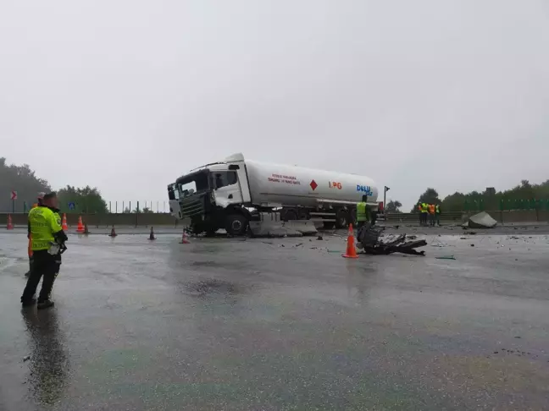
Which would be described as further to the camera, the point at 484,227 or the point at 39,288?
the point at 484,227

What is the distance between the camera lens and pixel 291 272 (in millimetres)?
7773

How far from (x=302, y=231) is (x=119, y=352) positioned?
55.2ft

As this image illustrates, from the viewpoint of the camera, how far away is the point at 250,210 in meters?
19.6

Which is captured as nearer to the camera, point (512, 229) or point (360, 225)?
point (360, 225)

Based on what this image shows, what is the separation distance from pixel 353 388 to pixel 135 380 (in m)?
1.49

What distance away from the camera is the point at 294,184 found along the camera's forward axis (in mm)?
21641

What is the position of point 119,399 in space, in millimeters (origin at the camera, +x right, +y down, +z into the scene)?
(-966, 1215, 2590)

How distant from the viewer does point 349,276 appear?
7230 millimetres

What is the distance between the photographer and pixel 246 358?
10.7ft

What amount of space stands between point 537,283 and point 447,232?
15.6m

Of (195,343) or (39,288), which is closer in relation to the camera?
(195,343)

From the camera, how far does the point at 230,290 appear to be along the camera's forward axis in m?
6.02

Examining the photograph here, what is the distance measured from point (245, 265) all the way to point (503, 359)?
6055 millimetres

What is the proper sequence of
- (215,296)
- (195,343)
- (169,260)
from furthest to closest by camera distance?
(169,260) > (215,296) > (195,343)

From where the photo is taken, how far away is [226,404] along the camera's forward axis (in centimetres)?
252

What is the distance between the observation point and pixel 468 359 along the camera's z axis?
3.22 metres

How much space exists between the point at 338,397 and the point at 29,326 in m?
3.36

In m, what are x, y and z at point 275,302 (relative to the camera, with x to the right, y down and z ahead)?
(0.02, 1.23, 5.24)

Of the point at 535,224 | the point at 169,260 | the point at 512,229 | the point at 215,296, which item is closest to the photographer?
the point at 215,296

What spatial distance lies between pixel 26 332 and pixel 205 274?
3730 millimetres

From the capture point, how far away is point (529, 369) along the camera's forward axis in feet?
9.91

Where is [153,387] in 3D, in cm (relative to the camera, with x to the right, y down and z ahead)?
(-80, 122, 276)
